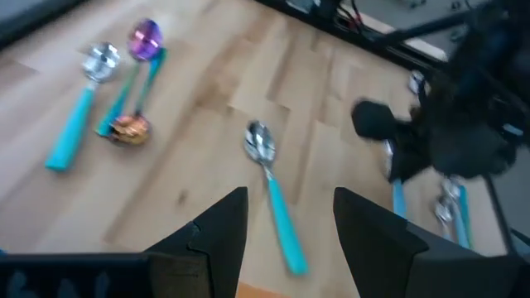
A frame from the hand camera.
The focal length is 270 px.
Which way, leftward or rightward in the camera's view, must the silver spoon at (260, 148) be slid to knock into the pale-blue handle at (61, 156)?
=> leftward
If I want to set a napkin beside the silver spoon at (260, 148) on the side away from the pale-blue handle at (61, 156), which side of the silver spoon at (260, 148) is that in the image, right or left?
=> right
